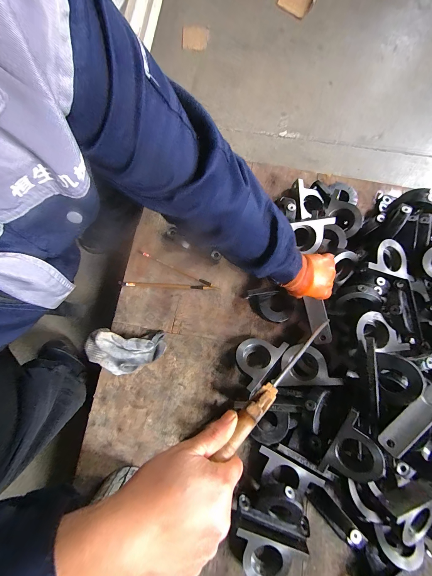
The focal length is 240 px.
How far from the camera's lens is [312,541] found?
0.519 m

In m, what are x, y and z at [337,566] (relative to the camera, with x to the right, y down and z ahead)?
(0.257, 0.591, 0.512)

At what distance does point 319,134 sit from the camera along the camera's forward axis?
2.826 feet

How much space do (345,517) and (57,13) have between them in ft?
2.476

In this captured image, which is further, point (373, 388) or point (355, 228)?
point (355, 228)

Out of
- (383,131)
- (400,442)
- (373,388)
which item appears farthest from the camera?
(383,131)

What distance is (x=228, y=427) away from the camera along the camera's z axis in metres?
0.221

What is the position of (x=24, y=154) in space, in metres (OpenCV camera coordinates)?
(-0.132, -0.092, 0.166)

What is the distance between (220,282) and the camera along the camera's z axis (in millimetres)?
610

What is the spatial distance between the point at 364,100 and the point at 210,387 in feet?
3.750

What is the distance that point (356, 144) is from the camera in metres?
0.886

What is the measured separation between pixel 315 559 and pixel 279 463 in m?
0.219

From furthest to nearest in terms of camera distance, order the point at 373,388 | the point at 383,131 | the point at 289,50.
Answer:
the point at 289,50, the point at 383,131, the point at 373,388

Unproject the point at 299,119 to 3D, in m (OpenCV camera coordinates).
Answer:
(0.305, -0.612, 0.878)

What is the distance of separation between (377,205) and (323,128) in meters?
0.391

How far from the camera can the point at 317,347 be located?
0.543 m

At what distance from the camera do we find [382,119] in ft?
2.903

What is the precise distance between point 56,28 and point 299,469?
697mm

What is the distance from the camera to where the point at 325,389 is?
508 millimetres

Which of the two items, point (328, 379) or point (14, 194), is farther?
point (328, 379)

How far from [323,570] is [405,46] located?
170.5 centimetres

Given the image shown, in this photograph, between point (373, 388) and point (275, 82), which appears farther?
point (275, 82)

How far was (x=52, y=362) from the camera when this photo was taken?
50.8cm
